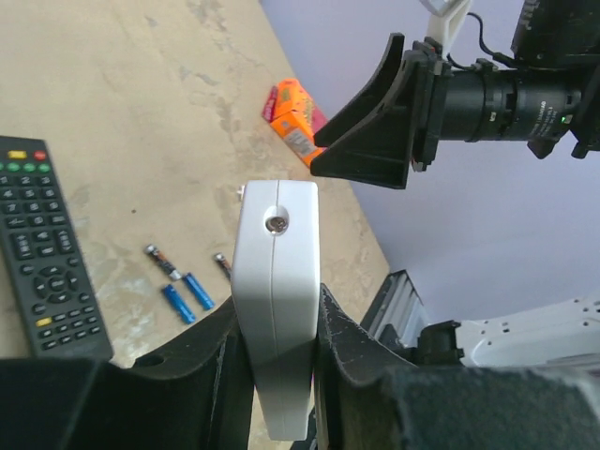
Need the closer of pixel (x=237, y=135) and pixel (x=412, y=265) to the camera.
pixel (x=237, y=135)

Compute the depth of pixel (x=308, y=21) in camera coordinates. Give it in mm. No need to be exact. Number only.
749

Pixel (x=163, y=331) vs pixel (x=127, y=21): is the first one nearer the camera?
yep

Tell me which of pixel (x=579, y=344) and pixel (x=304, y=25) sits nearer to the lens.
pixel (x=579, y=344)

